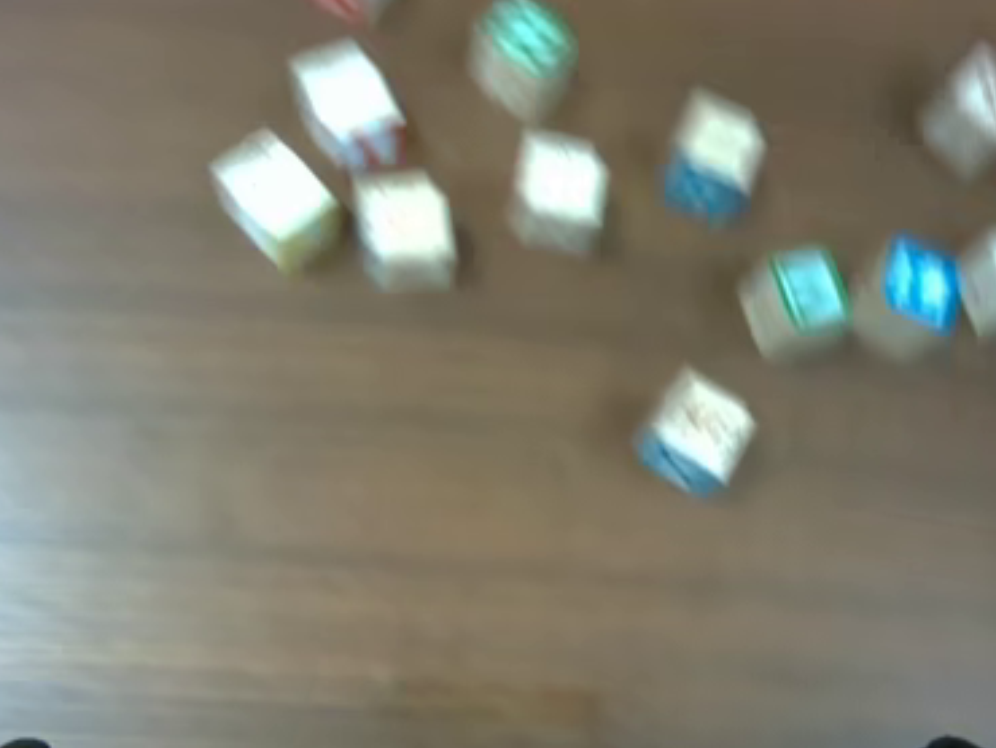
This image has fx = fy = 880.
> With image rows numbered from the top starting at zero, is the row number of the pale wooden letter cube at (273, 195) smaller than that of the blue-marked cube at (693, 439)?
yes
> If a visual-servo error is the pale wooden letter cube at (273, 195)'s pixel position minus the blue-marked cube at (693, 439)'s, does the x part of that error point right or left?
left
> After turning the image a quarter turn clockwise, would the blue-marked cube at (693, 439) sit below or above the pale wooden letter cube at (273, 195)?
below
